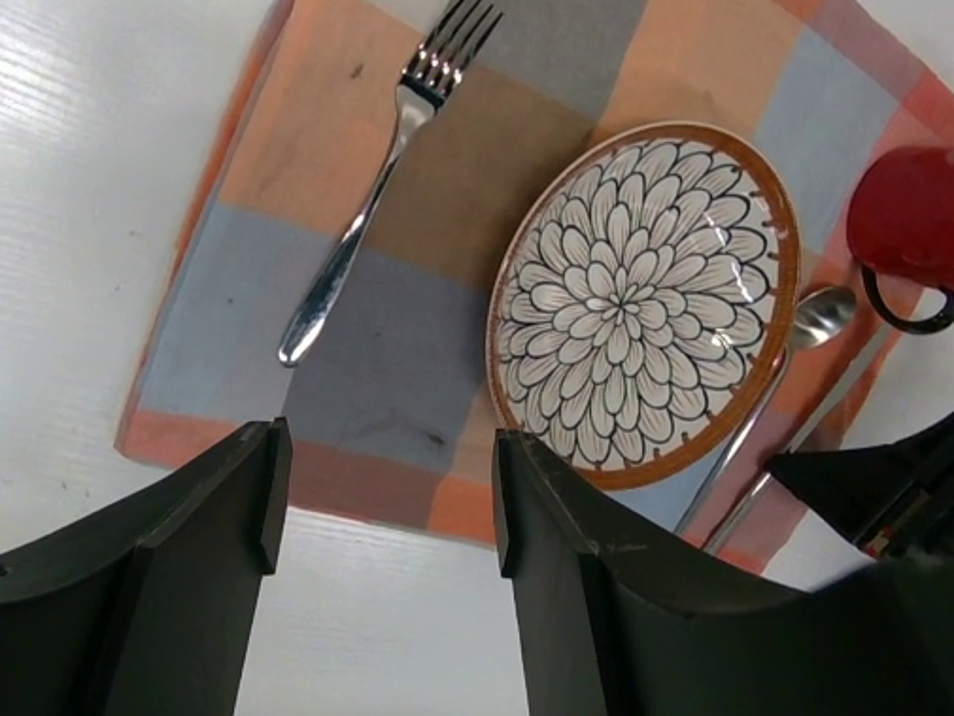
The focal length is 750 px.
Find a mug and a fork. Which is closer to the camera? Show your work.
Mug: pixel (934, 212), depth ≈ 42.7 cm
Fork: pixel (429, 78), depth ≈ 34.1 cm
Depths: 34.1 < 42.7
Closer: fork
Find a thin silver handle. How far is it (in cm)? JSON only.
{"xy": [783, 361], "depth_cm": 49.0}
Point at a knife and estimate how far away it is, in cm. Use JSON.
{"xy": [862, 361], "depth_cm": 51.6}
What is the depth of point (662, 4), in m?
0.376
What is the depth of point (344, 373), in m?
0.377
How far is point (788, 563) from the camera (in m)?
0.580
